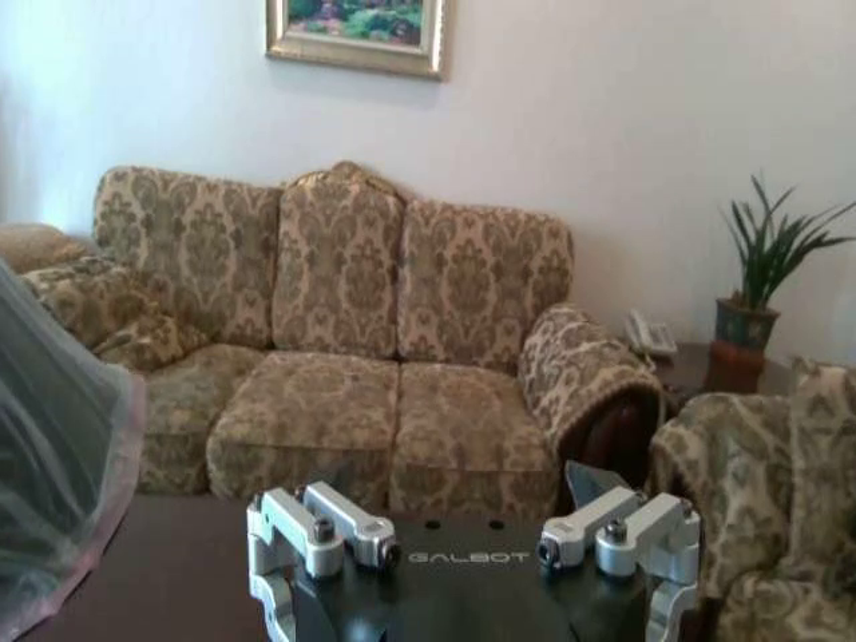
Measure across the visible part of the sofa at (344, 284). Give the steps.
True size ≈ 114.2 cm
Opposite edges: (330, 474), (354, 164)
Size in the image = √((354 − 330)² + (474 − 164)²) = 311 px
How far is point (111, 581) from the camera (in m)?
0.770
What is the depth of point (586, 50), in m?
2.035
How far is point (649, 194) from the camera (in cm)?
216.7
